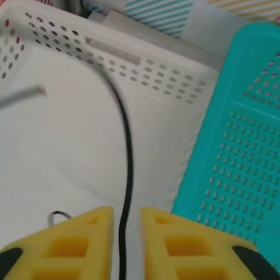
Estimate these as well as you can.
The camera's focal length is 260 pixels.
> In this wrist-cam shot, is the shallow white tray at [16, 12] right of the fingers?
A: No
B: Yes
A: No
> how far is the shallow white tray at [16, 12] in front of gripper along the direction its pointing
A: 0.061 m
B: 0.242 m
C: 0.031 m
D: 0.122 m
B: 0.242 m
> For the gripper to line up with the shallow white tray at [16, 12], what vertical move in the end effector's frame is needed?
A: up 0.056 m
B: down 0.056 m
A: up 0.056 m
